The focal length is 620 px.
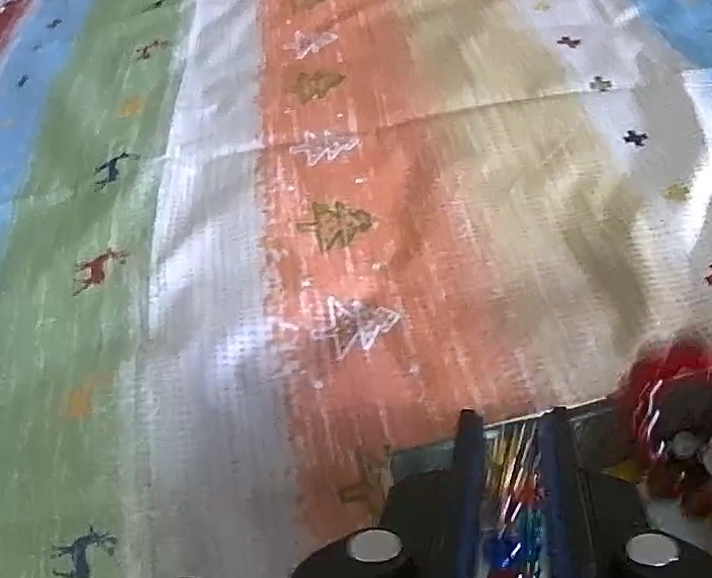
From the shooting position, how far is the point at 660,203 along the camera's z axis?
31.7cm

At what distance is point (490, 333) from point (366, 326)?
0.193ft

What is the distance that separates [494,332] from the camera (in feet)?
0.938

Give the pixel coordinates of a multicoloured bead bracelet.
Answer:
(513, 523)

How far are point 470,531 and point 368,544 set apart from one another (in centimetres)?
1.5

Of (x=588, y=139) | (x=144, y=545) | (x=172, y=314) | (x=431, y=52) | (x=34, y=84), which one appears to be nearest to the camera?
(x=144, y=545)

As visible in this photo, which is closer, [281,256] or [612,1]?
[281,256]

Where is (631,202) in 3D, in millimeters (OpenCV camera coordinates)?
(152, -49, 321)

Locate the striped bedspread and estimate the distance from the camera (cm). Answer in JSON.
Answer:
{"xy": [401, 69], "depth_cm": 42.5}

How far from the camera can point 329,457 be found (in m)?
0.258

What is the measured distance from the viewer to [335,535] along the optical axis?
9.32 inches

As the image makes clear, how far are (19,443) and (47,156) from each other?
228mm

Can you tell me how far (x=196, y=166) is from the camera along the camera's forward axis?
1.263ft

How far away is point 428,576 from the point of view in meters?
0.077

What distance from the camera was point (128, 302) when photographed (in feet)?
1.058

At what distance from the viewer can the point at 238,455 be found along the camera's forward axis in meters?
0.262

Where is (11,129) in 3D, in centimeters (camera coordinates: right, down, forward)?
(-29.5, -12.5, 45.0)

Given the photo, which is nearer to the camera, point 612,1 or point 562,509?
point 562,509

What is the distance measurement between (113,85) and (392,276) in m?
0.309
